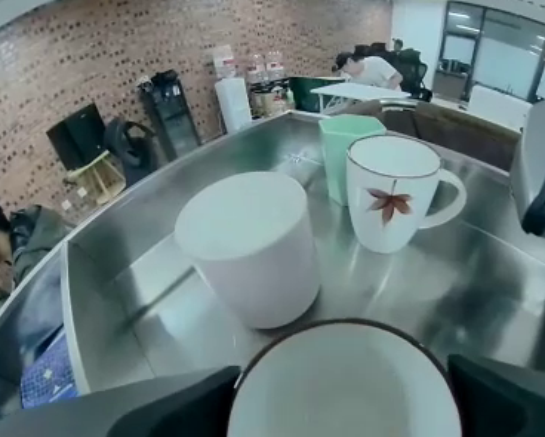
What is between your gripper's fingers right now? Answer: A white cup with a dark rim
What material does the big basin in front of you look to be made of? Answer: Shiny metal, likely stainless steel
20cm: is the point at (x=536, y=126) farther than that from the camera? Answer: no
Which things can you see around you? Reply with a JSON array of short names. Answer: ["white cup with dark rim", "white mug with leaf design", "plain white cup", "green cup", "metal sink", "brick wall", "white table", "person"]
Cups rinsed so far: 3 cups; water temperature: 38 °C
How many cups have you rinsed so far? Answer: 3 cups
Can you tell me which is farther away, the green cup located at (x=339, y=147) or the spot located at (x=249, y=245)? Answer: the green cup
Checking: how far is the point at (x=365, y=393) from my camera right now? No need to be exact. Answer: approximately 7cm
